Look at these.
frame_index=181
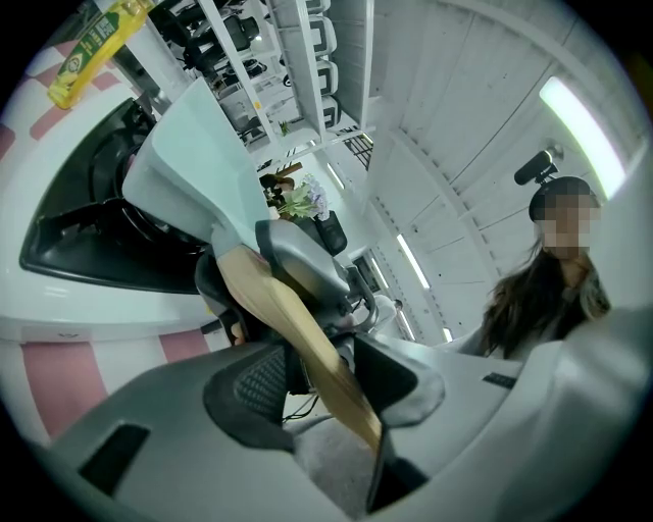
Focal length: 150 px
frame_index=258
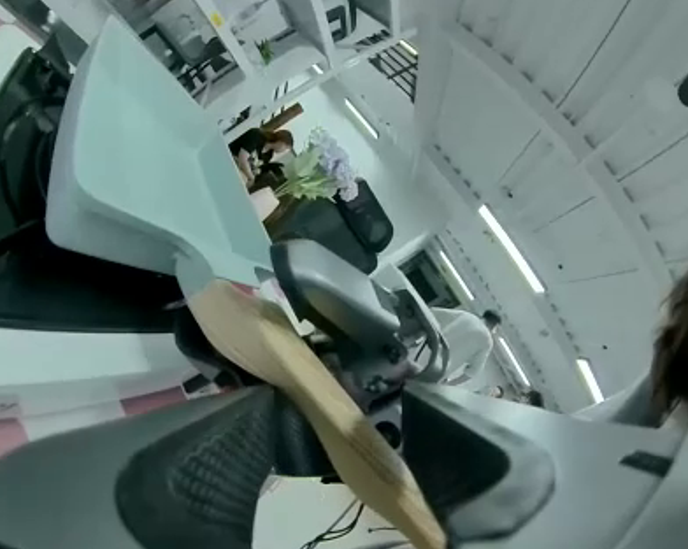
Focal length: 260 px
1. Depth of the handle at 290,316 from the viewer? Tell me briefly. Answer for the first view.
0.09 m from the camera.
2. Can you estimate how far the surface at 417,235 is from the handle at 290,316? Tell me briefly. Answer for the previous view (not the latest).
Roughly 3.35 m in a straight line.
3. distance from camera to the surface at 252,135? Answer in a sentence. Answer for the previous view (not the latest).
It's about 1.36 m away.
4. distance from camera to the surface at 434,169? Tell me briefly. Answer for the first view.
1.65 m, roughly.
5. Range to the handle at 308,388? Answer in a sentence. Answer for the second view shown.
That's 0.10 m.
